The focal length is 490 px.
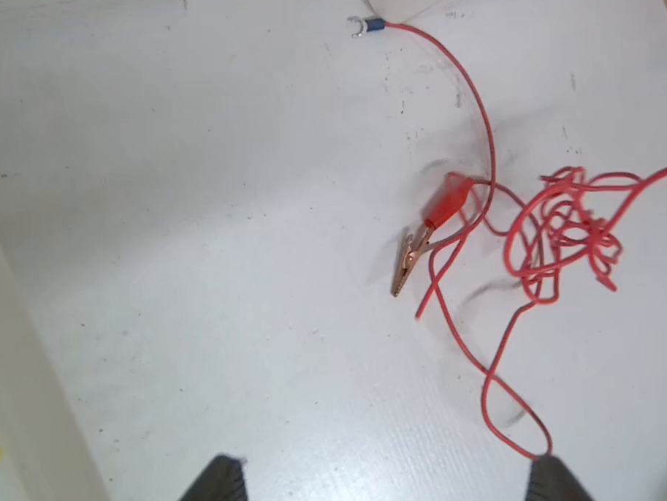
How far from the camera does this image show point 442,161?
302 mm

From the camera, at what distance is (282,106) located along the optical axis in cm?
26.6

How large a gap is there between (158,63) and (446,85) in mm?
173

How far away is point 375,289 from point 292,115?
3.98 inches

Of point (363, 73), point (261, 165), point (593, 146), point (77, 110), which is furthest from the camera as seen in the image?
point (593, 146)

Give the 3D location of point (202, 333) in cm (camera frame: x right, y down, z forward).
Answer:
(-5.9, 3.5, 24.1)

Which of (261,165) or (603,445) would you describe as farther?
(603,445)

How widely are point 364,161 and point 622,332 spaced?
230 millimetres

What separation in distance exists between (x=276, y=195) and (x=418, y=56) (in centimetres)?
13.1

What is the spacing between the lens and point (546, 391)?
1.024ft

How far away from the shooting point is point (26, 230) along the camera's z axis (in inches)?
8.67

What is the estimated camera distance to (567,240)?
330 mm

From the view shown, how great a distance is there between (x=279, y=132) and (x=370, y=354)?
123 mm

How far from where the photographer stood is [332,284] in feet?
0.877

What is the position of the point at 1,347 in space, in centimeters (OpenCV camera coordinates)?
(-7.5, 2.0, 12.4)

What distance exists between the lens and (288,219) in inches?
10.30

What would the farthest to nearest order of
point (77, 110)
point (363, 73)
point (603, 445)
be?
point (603, 445) > point (363, 73) > point (77, 110)

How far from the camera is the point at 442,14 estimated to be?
31.4 centimetres

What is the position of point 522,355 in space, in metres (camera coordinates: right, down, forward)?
(0.123, 0.062, 0.308)

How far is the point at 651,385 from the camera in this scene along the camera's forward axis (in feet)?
1.148

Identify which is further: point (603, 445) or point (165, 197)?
point (603, 445)

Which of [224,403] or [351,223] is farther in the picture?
[351,223]

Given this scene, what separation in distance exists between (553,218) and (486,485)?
16.6 cm
